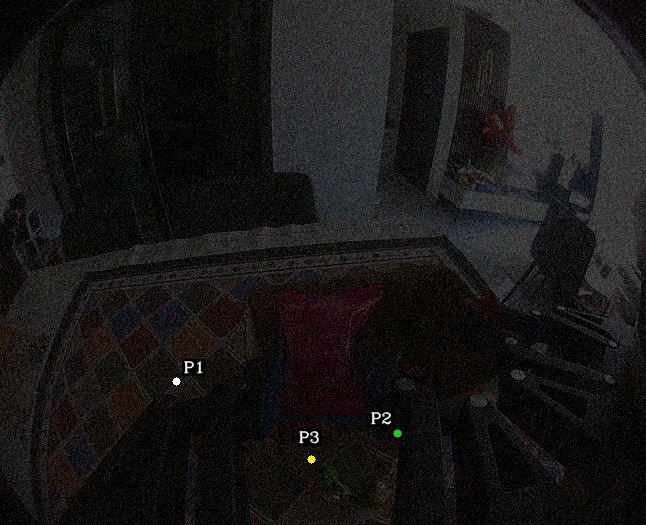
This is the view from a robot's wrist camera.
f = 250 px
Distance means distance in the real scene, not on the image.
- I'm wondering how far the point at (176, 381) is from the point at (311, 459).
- As the crow flies, the point at (311, 459) to the point at (176, 381) is 21.3 cm.
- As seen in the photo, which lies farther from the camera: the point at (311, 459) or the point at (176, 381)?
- Measured from the camera, the farther of the point at (311, 459) and the point at (176, 381) is the point at (176, 381).
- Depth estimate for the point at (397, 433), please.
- Judging by eye, the point at (397, 433) is 7.0 cm from the camera.
